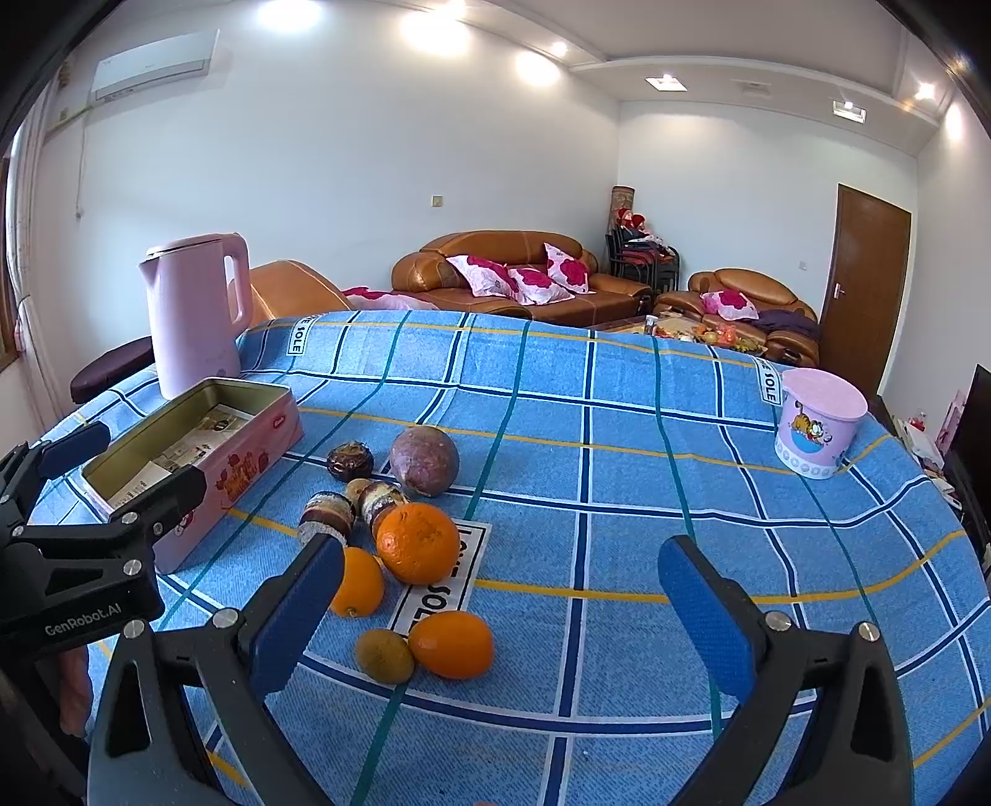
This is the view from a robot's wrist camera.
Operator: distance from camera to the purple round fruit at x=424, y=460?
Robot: 24.7 centimeters
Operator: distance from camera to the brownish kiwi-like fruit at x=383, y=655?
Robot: 14.3 centimeters
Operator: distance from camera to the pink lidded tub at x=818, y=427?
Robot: 26.6 centimeters
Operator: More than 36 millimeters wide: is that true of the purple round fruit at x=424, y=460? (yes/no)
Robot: yes
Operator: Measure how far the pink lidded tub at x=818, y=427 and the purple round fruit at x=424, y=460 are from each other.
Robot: 35.1 centimeters
